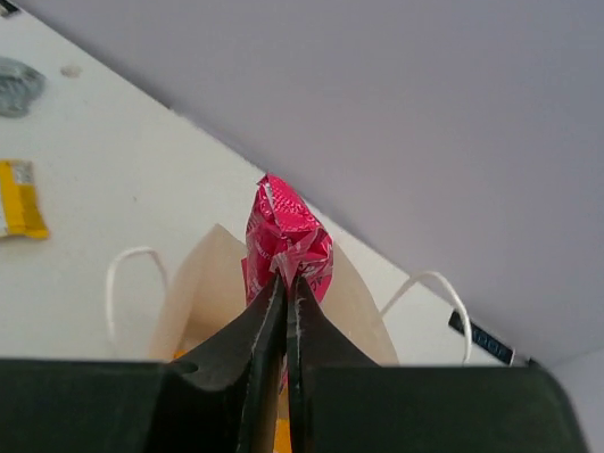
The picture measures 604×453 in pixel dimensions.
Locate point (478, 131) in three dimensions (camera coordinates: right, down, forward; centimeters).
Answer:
(19.8, -10.7, 49.9)

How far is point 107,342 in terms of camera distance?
0.52 metres

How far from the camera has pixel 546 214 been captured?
20.50 inches

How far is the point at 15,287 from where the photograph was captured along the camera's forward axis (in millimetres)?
527

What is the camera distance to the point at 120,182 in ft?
2.11

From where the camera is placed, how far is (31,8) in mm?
771

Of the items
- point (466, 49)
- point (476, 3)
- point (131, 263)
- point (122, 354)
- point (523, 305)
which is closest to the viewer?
point (476, 3)

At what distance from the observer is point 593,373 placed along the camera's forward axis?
1.902ft

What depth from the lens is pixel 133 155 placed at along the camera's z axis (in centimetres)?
67.5

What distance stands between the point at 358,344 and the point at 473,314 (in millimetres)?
394

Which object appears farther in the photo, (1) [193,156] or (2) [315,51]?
(1) [193,156]

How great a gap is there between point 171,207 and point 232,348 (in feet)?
1.93

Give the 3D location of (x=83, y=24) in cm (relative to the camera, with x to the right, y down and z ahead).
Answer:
(-35.7, -33.0, 73.2)

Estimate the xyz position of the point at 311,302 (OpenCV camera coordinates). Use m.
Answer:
(0.002, 0.020, 0.117)

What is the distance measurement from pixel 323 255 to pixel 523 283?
0.55 metres

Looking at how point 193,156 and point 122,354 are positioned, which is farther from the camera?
point 193,156

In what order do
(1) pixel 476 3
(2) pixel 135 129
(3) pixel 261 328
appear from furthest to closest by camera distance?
(2) pixel 135 129 → (1) pixel 476 3 → (3) pixel 261 328

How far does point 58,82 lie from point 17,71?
0.06 meters

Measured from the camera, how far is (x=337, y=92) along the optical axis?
22.24 inches

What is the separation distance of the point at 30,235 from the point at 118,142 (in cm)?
19.9

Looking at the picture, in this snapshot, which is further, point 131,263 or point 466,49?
point 131,263

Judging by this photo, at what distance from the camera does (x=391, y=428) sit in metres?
0.03

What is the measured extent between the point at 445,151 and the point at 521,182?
94mm
